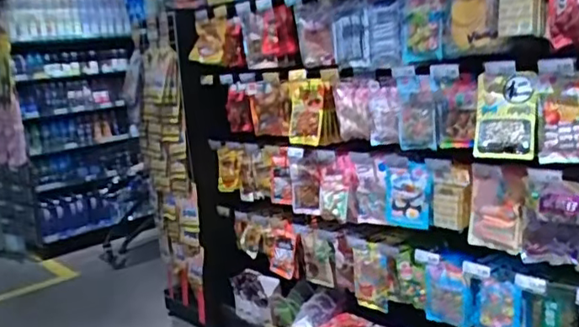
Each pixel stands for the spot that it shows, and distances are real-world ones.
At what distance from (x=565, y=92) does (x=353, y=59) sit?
0.80 m

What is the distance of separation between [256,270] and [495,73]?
5.219 feet

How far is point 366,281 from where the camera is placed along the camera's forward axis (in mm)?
2354

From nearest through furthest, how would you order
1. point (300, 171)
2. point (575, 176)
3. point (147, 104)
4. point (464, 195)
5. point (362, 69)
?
point (575, 176)
point (464, 195)
point (362, 69)
point (300, 171)
point (147, 104)

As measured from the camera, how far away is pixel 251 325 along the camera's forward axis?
2.88 meters

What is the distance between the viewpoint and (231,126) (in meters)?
2.75

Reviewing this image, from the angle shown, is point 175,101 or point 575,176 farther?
point 175,101

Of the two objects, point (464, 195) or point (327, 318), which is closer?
point (464, 195)

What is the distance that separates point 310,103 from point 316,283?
861 millimetres

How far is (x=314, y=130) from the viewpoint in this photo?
2335 millimetres

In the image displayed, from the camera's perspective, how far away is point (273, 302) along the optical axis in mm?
2788

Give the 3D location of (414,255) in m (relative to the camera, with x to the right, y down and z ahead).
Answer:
(0.446, 0.329, 2.085)

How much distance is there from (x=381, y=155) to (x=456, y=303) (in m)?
0.60

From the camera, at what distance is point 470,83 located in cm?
181.9

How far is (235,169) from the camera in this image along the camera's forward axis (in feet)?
9.38

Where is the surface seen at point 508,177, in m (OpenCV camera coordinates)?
(0.655, 0.041, 1.746)

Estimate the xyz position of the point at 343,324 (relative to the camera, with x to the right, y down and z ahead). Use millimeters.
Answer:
(235, 693, 2526)

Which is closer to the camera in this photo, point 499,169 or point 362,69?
point 499,169

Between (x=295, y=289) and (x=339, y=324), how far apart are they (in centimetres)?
29.4

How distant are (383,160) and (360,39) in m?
0.46

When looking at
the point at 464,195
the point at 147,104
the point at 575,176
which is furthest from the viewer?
the point at 147,104

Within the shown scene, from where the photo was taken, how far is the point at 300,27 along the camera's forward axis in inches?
92.64

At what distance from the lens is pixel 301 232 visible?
2588 millimetres
